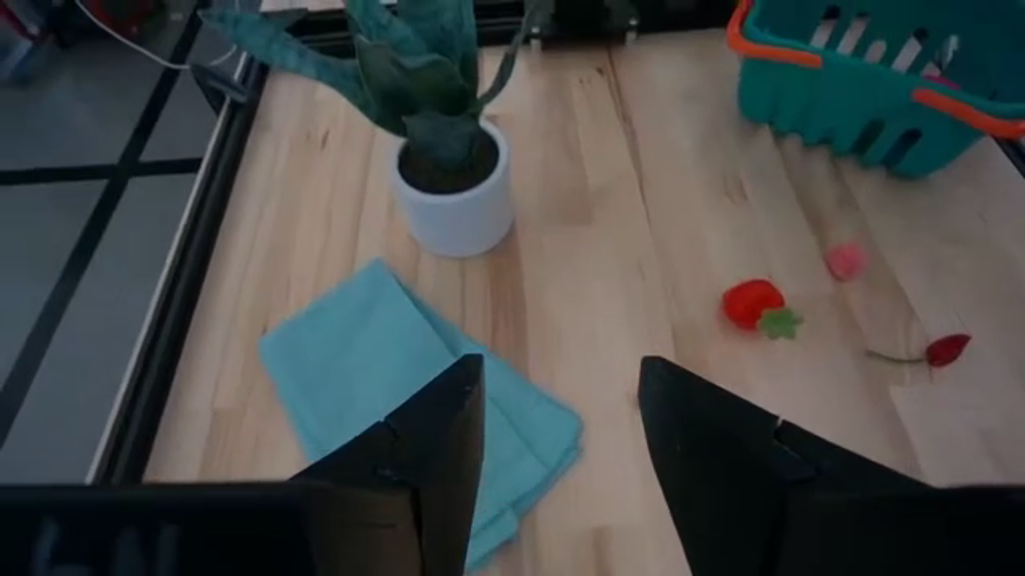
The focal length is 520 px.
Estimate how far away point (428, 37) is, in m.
0.34
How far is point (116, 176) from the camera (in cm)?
177.4
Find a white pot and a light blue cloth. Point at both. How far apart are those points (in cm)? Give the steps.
White pot: at (460, 223), depth: about 40.5 cm
Light blue cloth: at (364, 346), depth: about 39.1 cm
Difference in the image plane: about 11.9 cm
Depth difference = 40.5 - 39.1 = 1.4 cm
Total distance = sqrt(difference in the image plane^2 + depth difference^2) = sqrt(11.9^2 + 1.4^2) = 12.0 cm
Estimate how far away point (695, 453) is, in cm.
8.1
